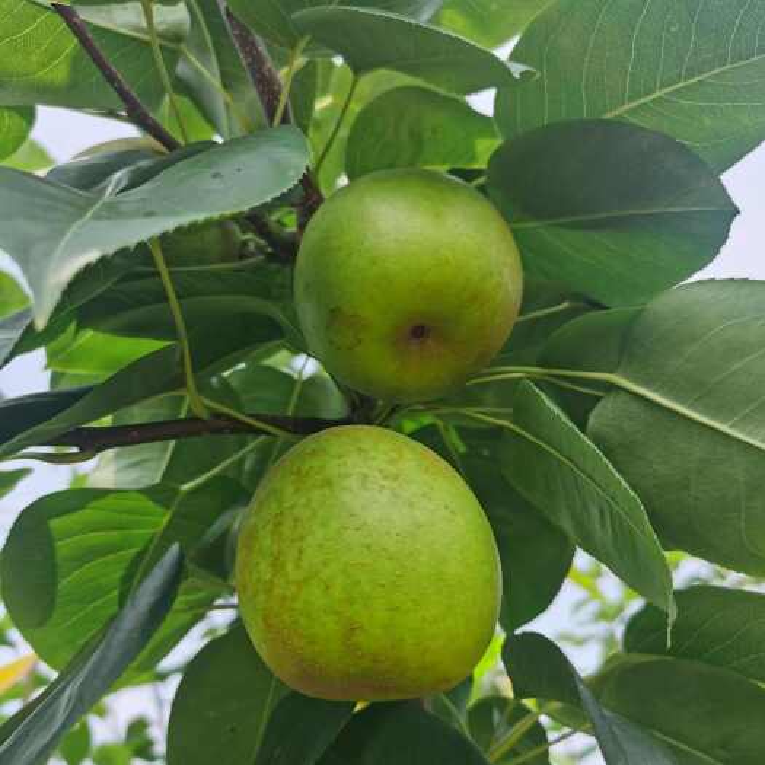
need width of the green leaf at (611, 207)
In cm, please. It measures about 5.2 cm.
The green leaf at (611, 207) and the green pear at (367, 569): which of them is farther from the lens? The green leaf.
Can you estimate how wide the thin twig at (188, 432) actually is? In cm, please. 0.6 cm
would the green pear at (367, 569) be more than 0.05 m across Yes
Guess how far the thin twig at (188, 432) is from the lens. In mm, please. Roughly 492 mm from the viewpoint.
